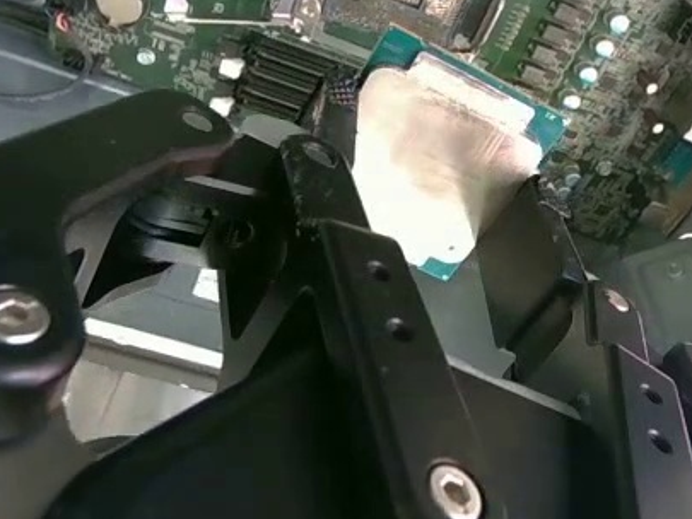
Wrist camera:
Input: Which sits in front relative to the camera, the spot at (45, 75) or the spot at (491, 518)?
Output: the spot at (491, 518)
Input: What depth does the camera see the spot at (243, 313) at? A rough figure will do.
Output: 11 cm
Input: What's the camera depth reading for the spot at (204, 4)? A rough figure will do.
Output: 29 cm
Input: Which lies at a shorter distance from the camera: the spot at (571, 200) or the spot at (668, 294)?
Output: the spot at (668, 294)
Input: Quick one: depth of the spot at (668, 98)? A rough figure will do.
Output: 30 cm
